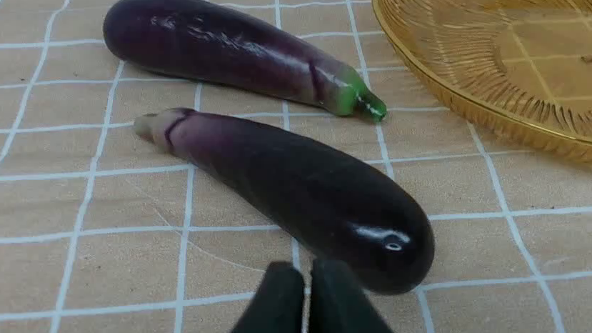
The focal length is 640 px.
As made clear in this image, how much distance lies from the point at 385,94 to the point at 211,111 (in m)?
0.097

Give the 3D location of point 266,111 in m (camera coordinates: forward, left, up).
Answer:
(0.348, 0.016, 0.030)

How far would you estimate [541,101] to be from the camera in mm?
349

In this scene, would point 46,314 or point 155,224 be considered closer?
point 46,314

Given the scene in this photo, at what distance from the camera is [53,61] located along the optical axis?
0.387m

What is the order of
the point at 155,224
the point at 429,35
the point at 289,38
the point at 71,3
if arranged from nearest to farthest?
1. the point at 155,224
2. the point at 289,38
3. the point at 429,35
4. the point at 71,3

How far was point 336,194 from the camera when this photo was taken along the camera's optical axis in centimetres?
25.6

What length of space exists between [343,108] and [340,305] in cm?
24.3

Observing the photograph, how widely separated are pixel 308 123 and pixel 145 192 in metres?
0.092

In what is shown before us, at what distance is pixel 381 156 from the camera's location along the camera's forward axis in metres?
0.322

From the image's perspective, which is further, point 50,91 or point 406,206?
point 50,91

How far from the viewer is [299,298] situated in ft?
0.332

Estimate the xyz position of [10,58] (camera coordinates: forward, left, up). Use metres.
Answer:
(0.389, 0.173, 0.065)

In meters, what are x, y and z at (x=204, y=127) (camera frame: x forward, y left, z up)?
(0.303, 0.043, 0.018)

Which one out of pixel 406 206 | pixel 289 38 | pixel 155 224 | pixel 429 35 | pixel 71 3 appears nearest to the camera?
pixel 406 206

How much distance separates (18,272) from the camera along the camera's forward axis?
0.895ft

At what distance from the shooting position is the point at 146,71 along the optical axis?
0.376m

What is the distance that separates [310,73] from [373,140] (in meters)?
0.047

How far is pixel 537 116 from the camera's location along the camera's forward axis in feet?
1.113

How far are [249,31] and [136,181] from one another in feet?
0.328

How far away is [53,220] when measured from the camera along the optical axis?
29.4cm

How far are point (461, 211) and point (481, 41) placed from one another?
5.53 inches

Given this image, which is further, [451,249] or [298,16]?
[298,16]
